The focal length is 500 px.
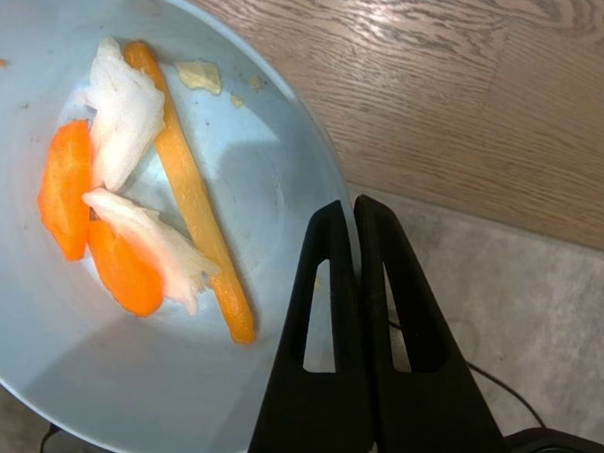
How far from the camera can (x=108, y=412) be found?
0.462 feet

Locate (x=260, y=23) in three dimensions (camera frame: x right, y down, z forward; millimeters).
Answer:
(-58, -282, 698)

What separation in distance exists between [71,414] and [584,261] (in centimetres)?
79.4

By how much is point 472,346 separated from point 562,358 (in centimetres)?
14.5

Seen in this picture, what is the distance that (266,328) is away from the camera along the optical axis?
15.9 cm

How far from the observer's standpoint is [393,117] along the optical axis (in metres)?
0.721

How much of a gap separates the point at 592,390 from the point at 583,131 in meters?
0.428

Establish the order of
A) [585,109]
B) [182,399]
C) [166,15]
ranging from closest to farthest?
[166,15] → [182,399] → [585,109]

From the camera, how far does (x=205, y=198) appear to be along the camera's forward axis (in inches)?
5.94

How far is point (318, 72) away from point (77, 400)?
63.4 centimetres

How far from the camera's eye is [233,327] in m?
0.154

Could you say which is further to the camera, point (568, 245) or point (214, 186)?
point (568, 245)

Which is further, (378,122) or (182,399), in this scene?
(378,122)

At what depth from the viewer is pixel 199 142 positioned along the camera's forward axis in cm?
15.1

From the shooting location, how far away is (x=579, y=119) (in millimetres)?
705

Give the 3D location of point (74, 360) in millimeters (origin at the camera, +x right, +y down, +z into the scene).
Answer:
(-68, 40, 150)

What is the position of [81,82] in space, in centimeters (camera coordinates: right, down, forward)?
(-6.5, -4.2, 14.7)

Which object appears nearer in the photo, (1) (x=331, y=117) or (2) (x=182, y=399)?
(2) (x=182, y=399)

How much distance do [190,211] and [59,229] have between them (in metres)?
0.041

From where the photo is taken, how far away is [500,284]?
77.6 cm

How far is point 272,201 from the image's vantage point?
0.151m

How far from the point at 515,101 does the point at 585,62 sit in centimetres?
10.6

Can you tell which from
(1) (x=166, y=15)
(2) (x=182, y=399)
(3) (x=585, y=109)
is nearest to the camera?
(1) (x=166, y=15)
